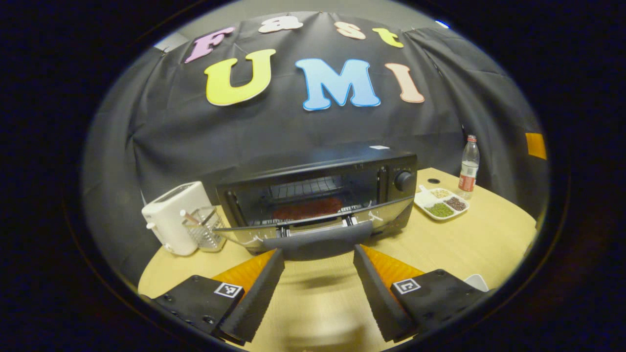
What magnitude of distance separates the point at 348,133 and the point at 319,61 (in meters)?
0.430

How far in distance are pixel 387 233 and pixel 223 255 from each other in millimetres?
405

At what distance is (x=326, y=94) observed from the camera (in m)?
0.584

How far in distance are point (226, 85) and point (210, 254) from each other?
726mm

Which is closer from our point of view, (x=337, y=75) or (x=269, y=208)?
(x=269, y=208)

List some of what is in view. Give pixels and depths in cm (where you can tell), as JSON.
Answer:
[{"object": "water bottle", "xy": [468, 164]}, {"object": "door handle", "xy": [318, 242], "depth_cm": 15.0}, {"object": "wire holder", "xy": [202, 230]}, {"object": "black electric oven", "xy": [332, 171], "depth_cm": 23.1}, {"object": "white toaster", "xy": [171, 220]}, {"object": "white container", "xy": [477, 281]}]

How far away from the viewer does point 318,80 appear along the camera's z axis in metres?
0.562

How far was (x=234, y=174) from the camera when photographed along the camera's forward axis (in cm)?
27.0

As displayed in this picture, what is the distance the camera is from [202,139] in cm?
52.2

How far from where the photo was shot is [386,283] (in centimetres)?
7.0

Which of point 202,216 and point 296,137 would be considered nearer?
point 202,216

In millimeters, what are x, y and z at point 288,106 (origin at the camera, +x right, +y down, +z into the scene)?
(-101, -337, 572)

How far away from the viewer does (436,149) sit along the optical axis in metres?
0.684

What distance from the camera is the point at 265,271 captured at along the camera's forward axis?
0.097 m

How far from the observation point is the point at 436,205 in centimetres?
34.3

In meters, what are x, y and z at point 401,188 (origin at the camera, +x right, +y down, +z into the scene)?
(0.158, 0.021, 0.250)

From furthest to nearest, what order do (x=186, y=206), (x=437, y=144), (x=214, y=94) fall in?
(x=437, y=144)
(x=214, y=94)
(x=186, y=206)

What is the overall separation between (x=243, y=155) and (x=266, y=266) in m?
0.577
